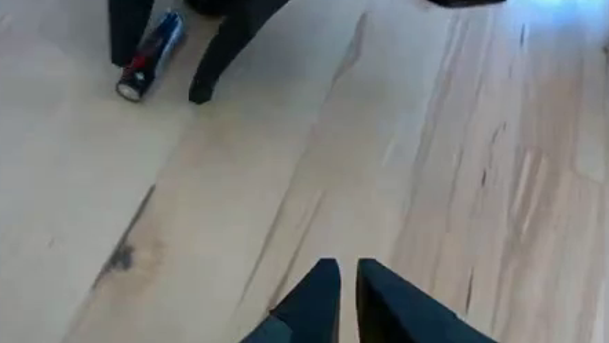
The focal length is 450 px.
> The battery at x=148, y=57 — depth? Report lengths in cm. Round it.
18
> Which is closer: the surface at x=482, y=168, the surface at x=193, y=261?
surface at x=193, y=261
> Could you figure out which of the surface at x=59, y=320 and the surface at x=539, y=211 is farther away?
surface at x=539, y=211
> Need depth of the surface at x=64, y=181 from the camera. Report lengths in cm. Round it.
15
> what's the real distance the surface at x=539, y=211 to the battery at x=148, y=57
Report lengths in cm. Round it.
18
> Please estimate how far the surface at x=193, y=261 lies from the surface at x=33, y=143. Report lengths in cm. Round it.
7
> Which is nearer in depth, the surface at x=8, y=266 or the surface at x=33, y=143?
surface at x=8, y=266
